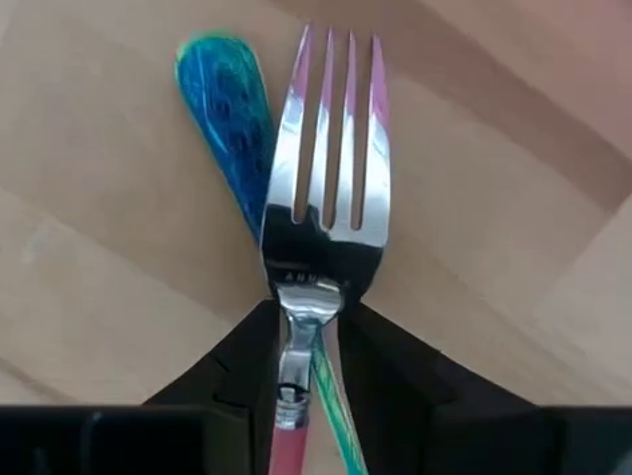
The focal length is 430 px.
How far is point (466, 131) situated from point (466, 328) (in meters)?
0.05

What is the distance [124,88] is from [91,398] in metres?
0.09

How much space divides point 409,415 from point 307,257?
0.138ft

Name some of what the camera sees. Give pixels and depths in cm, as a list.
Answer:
- red-handled fork [317, 198]: 10.0 cm
- blue-cyan utensil [229, 111]: 9.8 cm

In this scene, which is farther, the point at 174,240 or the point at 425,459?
the point at 174,240

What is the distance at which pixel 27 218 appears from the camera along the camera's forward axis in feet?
0.34

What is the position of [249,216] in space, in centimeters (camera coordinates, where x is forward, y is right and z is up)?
(10.4, -1.6, 0.5)

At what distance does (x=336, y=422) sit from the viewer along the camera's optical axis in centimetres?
12.2

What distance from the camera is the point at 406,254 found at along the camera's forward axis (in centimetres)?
11.3

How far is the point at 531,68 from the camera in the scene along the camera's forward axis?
104 millimetres

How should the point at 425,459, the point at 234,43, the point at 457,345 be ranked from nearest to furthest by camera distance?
1. the point at 425,459
2. the point at 234,43
3. the point at 457,345

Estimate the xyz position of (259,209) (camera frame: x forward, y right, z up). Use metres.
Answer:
(0.103, -0.014, 0.007)

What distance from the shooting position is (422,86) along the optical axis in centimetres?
10.3

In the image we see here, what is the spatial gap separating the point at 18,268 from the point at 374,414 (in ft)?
0.32

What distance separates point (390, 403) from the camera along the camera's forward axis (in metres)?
0.08

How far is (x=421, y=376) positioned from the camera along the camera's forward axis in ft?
0.23

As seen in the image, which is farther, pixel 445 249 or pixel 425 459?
pixel 445 249

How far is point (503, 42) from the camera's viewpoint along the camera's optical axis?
10.3cm
